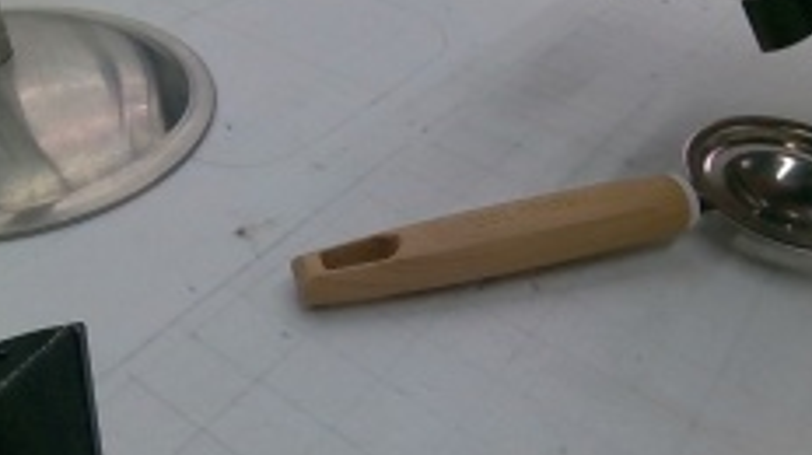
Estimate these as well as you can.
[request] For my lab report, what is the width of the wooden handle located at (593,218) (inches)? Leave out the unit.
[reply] 0.8
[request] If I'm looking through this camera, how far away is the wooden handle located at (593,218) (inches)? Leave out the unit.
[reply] 8.9
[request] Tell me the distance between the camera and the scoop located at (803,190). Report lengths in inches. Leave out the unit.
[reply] 10.3
